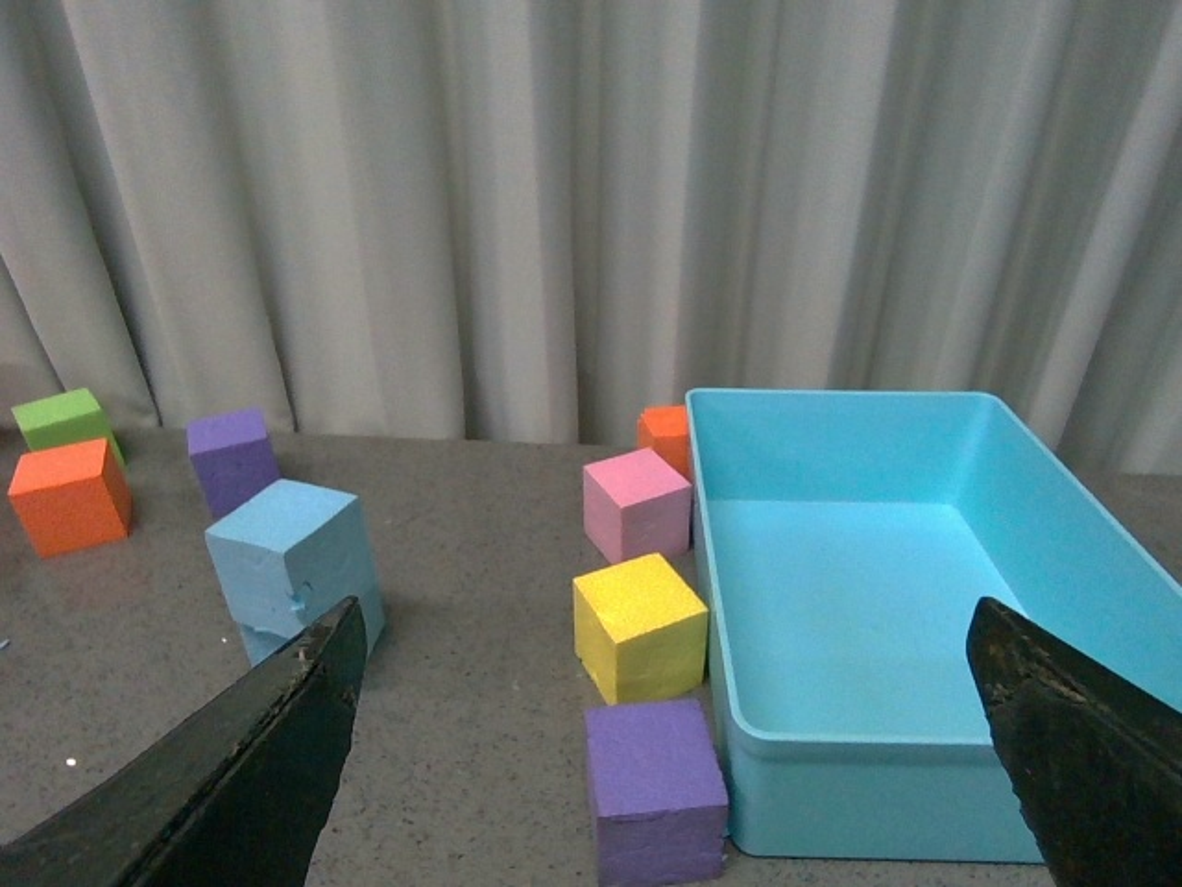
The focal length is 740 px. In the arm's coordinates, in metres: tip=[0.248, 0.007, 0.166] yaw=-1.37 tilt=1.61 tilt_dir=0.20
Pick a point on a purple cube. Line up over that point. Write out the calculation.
Purple cube: at (654, 786)
Where the gripper would land: below the picture
Gap right in the picture ≈ 0.014 m
Gap up in the picture ≈ 0.138 m
Picture right, in the arm's axes = (cos(yaw), sin(yaw)) = (cos(-1.37), sin(-1.37)) = (0.199, -0.980)
Picture up, in the arm's axes = (-sin(yaw), cos(yaw)) = (0.980, 0.199)
Move = gap right × picture right + gap up × picture up = 0.014 × (0.199, -0.980) + 0.138 × (0.980, 0.199) = (0.138, 0.014) m
Goal = tip + move = (0.248, 0.007) + (0.138, 0.014) = (0.386, 0.021) m
Distance to move = √(0.138² + 0.014²) = 0.139 m
Lined up to begin with (within 0.02 m)? 0.139 ≥ 0.02, so no
